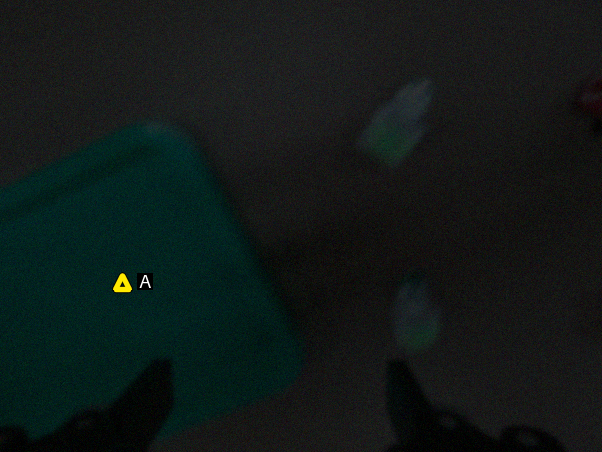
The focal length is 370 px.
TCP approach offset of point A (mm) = 178
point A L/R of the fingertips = left
